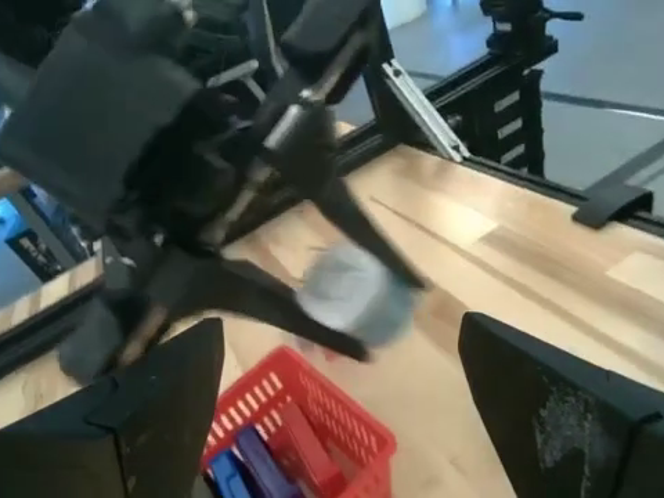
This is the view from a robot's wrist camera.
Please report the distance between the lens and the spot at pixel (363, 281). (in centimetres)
15.7 cm
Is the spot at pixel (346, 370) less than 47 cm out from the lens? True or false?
true
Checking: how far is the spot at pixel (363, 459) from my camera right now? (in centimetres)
27.3 cm
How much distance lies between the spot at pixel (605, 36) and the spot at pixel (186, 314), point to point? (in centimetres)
321.7 cm
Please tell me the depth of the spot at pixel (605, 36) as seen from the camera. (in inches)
104.4 in
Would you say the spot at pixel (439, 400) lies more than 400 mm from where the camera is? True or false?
false
